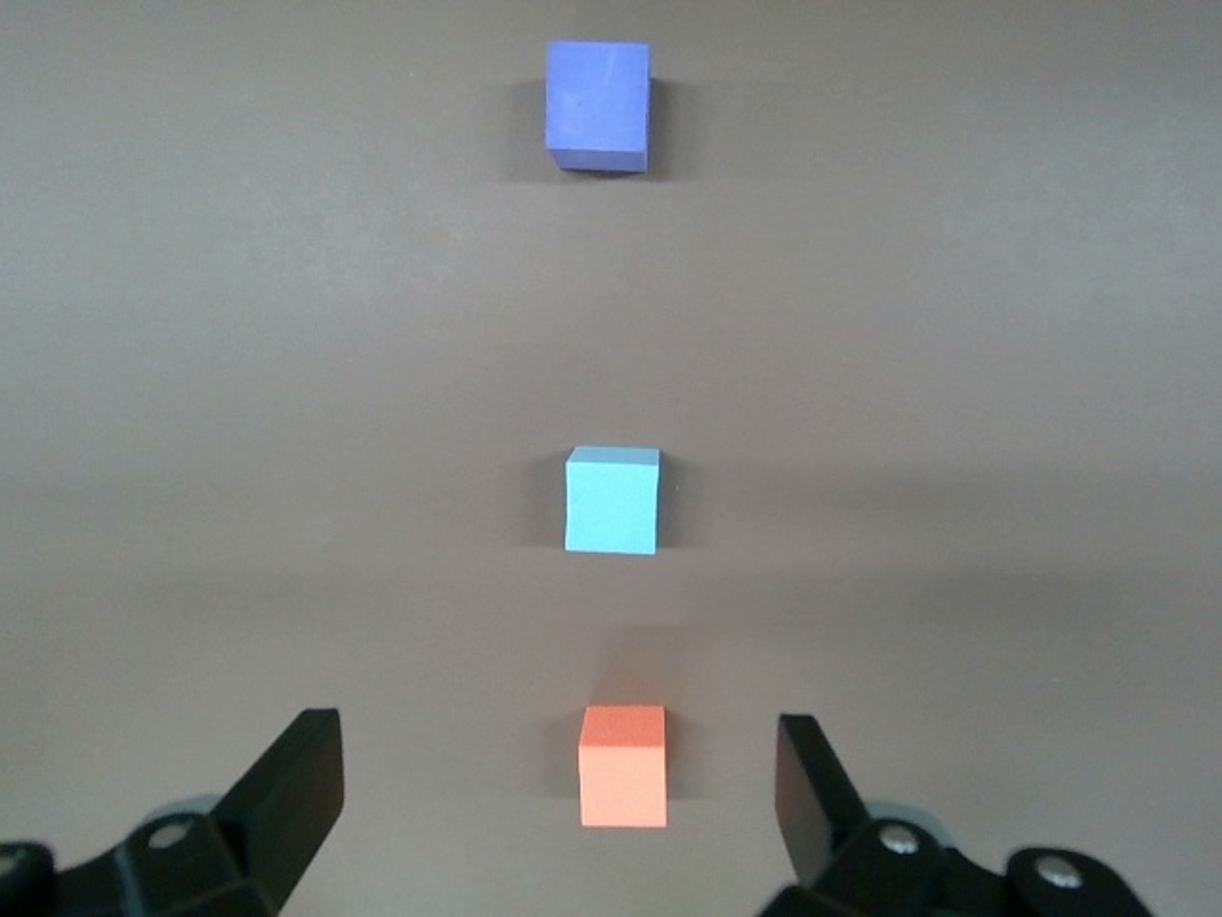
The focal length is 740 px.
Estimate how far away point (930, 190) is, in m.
0.488
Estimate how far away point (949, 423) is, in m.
0.516
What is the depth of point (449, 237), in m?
0.511
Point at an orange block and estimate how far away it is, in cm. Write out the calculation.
Position in the image: (623, 765)
Edge pixels: (579, 767), (667, 767)
Apparent size = 667 − 579 = 88 px
Real size ≈ 6.1 cm
Depth = focal length × real size / apparent size = 740 × 6.1 / 88 = 51.3 cm
